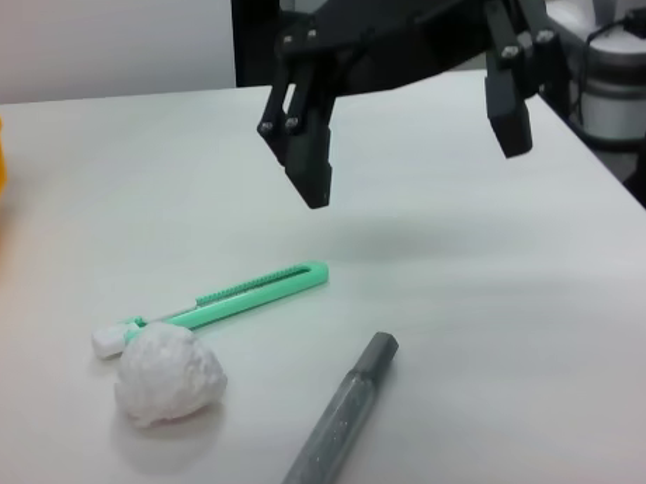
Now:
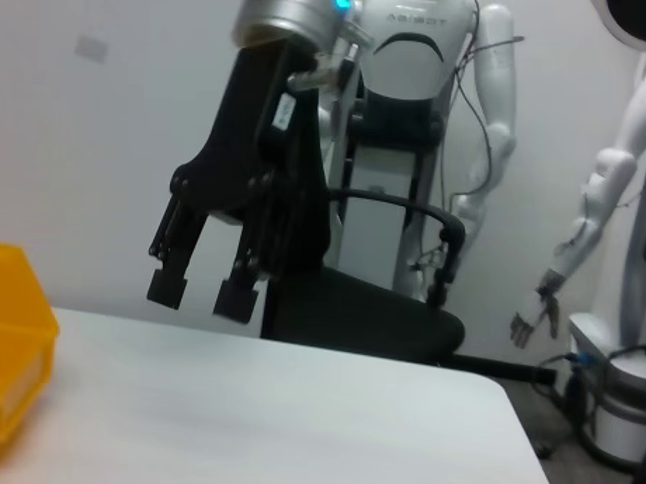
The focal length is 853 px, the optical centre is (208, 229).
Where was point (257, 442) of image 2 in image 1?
[264, 198]
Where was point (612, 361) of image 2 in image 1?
[592, 43]
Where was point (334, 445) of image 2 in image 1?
[352, 181]
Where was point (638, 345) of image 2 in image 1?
[615, 21]
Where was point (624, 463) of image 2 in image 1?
[614, 143]
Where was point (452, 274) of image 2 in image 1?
out of view
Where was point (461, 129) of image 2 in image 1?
out of view
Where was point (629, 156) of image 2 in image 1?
out of view
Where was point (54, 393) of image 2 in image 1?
[17, 197]
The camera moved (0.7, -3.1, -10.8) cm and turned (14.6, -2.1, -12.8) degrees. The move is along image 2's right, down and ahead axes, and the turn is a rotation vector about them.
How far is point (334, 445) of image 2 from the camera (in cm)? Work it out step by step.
Same point in image 1: (352, 181)
Lens distortion: small
Corrected for the turn = (352, 181) rotated by (-14.6, 2.1, 12.8) degrees = (371, 437)
Shift in x = 371 - 334 = 37 px
Pixels from centre = 371 - 208 = 163 px
Depth = (focal length × move right - pixels from centre × move ahead) / shift = (853 × 0.7 - 163 × (-10.8)) / 37 = (597.1 - (-1760.4)) / 37 = 2357.5 / 37 = 63.7 cm
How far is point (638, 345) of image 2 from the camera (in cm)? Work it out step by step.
Same point in image 1: (615, 21)
Lens distortion: small
Corrected for the turn = (615, 21) rotated by (-14.6, 2.1, 12.8) degrees = (659, 337)
Shift in x = 659 - 638 = 21 px
Pixels from centre = 659 - 208 = 451 px
Depth = (focal length × move right - pixels from centre × move ahead) / shift = (853 × 0.7 - 451 × (-10.8)) / 21 = (597.1 - (-4870.8)) / 21 = 5467.9 / 21 = 260.4 cm
